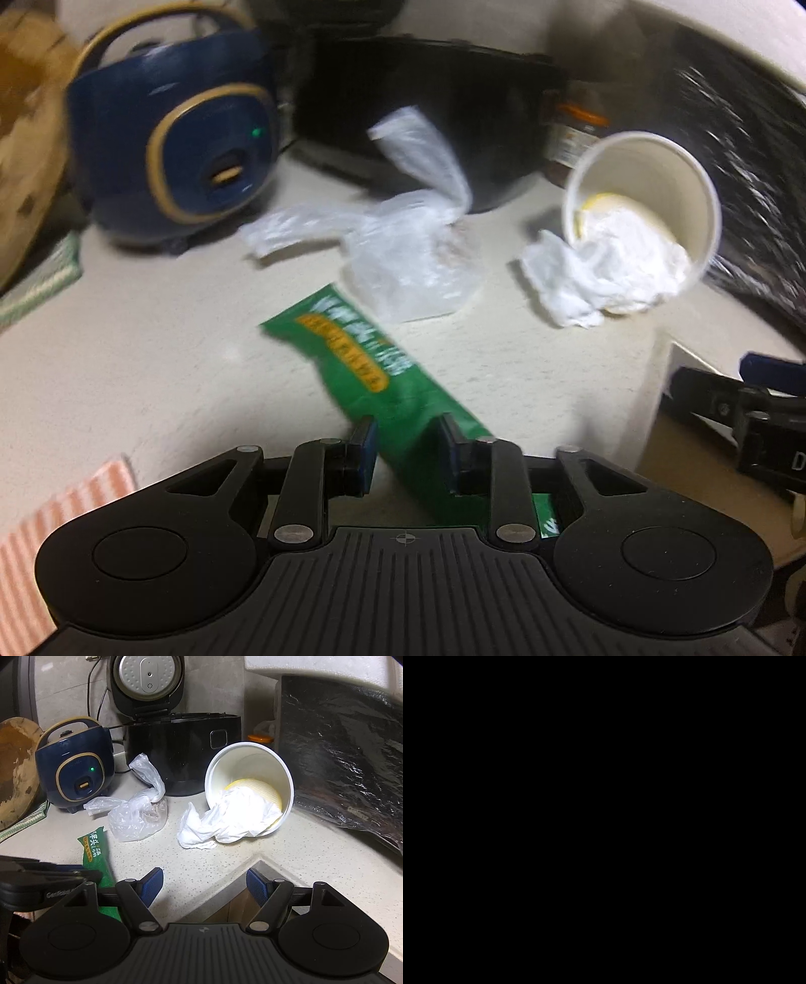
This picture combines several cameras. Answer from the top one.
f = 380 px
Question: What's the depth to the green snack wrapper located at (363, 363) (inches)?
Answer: 7.7 inches

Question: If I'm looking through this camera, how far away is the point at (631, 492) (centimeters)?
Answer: 7.1 centimeters

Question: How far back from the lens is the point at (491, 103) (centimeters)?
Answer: 28.4 centimeters

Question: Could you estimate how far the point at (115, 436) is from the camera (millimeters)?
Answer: 171 millimeters

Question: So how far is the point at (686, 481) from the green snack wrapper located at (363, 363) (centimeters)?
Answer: 21.6 centimeters

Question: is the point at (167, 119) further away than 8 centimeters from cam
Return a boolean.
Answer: True

